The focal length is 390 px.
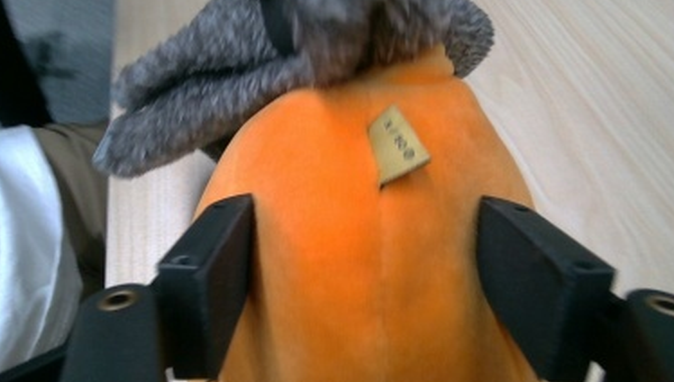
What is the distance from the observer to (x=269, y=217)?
0.285ft

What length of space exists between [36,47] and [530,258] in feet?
5.223

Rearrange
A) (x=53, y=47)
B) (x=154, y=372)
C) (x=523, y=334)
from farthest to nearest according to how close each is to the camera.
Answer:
(x=53, y=47), (x=523, y=334), (x=154, y=372)

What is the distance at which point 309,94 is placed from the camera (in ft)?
0.373

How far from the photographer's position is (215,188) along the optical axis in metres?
0.098

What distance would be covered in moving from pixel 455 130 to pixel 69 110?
1.295 m

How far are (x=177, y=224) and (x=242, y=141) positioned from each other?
0.374 ft

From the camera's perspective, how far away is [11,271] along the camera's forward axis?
24.5 cm

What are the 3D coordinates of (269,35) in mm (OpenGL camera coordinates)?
(-20, 45, -113)

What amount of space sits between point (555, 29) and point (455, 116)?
241 mm

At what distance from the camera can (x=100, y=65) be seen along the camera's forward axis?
119.0cm

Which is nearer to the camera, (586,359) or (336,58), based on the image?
(586,359)

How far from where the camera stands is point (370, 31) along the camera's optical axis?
103mm

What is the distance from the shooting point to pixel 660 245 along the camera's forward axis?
0.654 feet

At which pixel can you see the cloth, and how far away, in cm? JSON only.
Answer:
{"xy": [305, 31], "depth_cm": 10.2}

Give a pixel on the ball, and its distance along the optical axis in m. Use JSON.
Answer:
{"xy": [368, 274], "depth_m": 0.081}

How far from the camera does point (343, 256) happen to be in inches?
3.20

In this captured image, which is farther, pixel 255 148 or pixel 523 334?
pixel 255 148

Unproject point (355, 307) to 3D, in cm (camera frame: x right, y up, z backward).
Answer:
(0.4, -2.4, -7.9)
